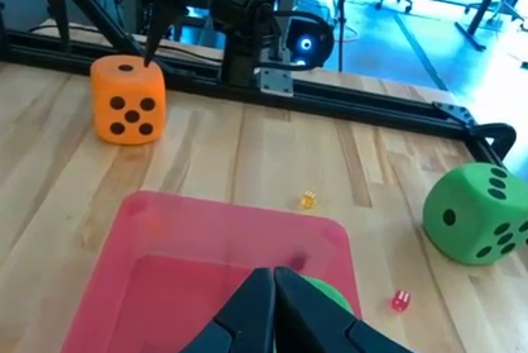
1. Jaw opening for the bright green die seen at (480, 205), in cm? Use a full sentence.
The estimated width of the bright green die seen at (480, 205) is 10.4 centimeters.
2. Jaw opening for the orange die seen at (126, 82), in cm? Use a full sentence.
The estimated width of the orange die seen at (126, 82) is 7.8 centimeters.
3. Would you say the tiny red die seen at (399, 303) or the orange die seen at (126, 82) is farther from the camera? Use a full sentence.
Seen from the camera, of the tiny red die seen at (399, 303) and the orange die seen at (126, 82) the further one is the orange die.
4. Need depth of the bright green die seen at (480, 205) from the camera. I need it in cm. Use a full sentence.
The bright green die seen at (480, 205) lies at roughly 39.2 centimeters from the camera.
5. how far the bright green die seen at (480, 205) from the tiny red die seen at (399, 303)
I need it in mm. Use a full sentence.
From the bright green die seen at (480, 205) to the tiny red die seen at (399, 303) it is 125 millimeters.
